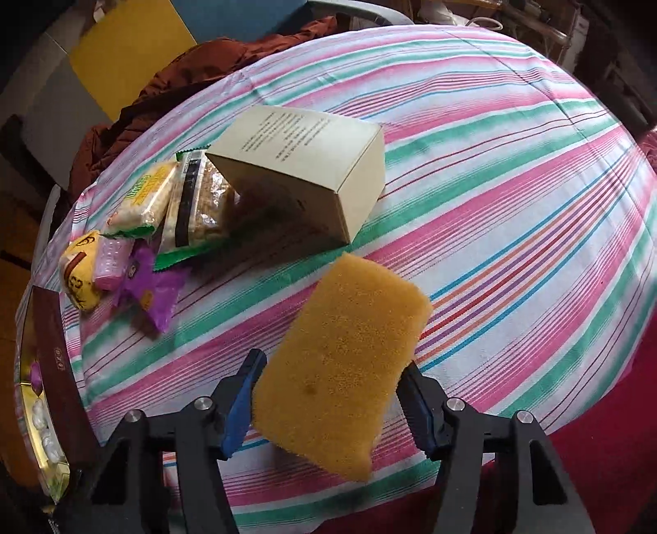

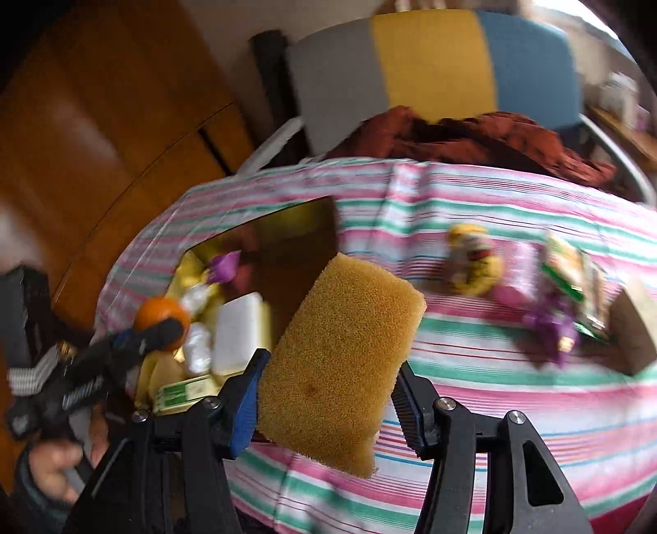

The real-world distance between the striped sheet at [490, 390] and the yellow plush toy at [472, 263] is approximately 114 millimeters.
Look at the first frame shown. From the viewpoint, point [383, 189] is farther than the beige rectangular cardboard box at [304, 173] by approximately 45 millimeters.
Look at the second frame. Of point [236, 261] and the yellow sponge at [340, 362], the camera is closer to the yellow sponge at [340, 362].
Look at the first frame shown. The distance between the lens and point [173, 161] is 174 millimeters.
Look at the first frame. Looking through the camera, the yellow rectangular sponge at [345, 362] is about 83 millimeters away.
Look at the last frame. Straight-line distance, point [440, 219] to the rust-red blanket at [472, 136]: 282 millimeters.
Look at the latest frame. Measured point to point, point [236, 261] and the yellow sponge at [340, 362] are 314 millimeters apart.
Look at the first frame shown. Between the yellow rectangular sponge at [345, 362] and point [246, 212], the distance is 128 millimeters.
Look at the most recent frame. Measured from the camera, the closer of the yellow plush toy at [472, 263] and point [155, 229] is the yellow plush toy at [472, 263].
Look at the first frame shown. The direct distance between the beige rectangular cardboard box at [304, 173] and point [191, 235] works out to 87 millimeters.
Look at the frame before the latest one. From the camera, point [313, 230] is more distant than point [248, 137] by 32 millimeters.
